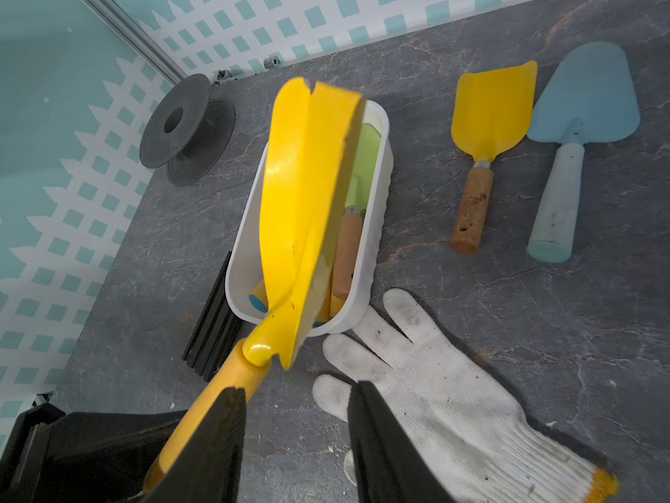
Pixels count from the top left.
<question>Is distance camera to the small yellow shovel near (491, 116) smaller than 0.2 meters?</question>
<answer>nope</answer>
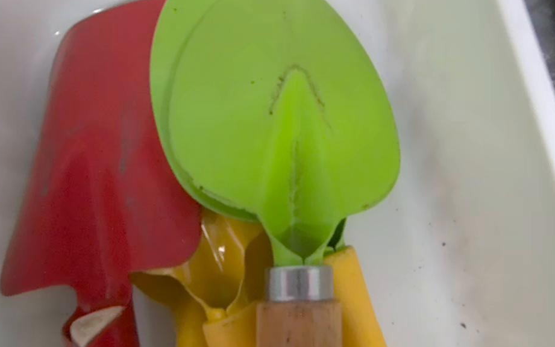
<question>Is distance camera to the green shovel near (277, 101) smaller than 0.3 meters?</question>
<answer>yep</answer>
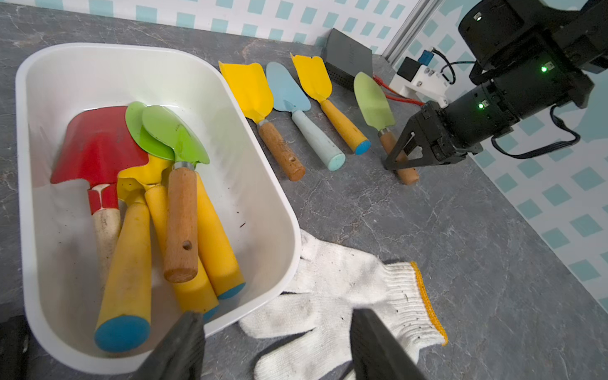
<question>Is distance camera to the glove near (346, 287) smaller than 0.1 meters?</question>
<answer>nope</answer>
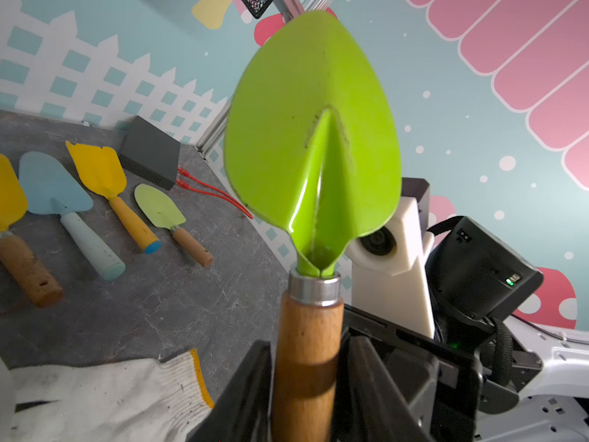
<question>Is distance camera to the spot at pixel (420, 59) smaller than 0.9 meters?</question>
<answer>yep</answer>
